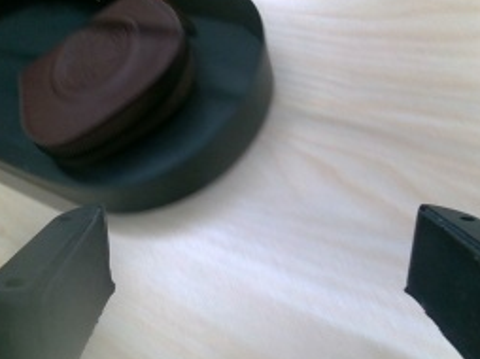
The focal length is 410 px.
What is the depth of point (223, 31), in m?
0.256
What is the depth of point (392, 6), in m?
0.234
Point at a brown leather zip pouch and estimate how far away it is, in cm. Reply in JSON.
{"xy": [104, 87], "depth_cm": 22.1}
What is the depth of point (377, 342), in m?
0.158
